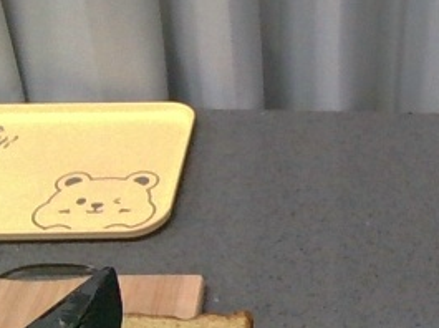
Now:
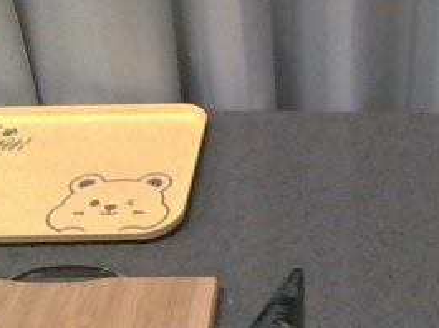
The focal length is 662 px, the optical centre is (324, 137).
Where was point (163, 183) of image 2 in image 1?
[150, 181]
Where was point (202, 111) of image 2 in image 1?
[190, 110]
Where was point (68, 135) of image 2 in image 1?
[55, 132]
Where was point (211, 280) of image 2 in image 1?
[197, 278]
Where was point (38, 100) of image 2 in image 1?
[25, 97]
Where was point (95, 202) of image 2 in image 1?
[81, 201]
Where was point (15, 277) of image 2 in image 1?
[0, 275]
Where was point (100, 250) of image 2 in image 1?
[86, 249]
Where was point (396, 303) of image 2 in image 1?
[382, 302]
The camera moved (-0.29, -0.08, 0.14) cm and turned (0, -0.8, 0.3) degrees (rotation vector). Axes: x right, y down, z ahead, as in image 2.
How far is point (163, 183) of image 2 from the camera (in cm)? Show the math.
In image 1: (150, 181)
Lens distortion: small
Without the rotation = (150, 181) rotated by (0, 0.8, -0.3) degrees = (160, 182)
Disparity in x = 160 - 163 = -3 px, too small to triangulate
Depth ≈ 62.6 cm
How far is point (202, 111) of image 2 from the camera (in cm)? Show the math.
In image 1: (190, 110)
Lens distortion: small
Without the rotation = (190, 110) rotated by (0, 0.8, -0.3) degrees = (199, 111)
Disparity in x = 199 - 202 = -3 px, too small to triangulate
Depth ≈ 73.5 cm
